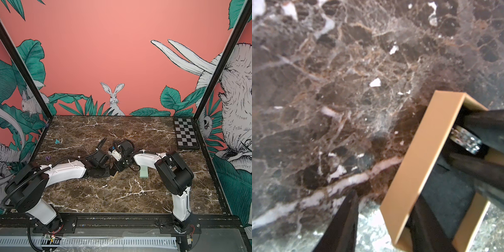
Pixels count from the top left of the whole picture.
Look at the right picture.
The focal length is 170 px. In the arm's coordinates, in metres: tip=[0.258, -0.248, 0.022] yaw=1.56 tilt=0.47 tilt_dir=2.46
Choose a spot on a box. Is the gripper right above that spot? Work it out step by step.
Box: at (427, 149)
Where the gripper would land: (378, 189)
Offset right in the image ≈ 0.022 m
Offset up in the image ≈ 0.028 m
Image right, in the arm's axes = (cos(yaw), sin(yaw)) = (cos(1.56), sin(1.56)) = (0.011, 1.000)
Image up, in the arm's axes = (-sin(yaw), cos(yaw)) = (-1.000, 0.011)
Move = offset right × image right + offset up × image up = 0.022 × (0.011, 1.000) + 0.028 × (-1.000, 0.011) = (-0.028, 0.022) m
Goal = tip + move = (0.258, -0.248) + (-0.028, 0.022) = (0.230, -0.226) m
Length of the move = √((-0.028)² + 0.022²) = 0.036 m
Lined up (within 0.02 m)? 0.036 ≥ 0.02, so no
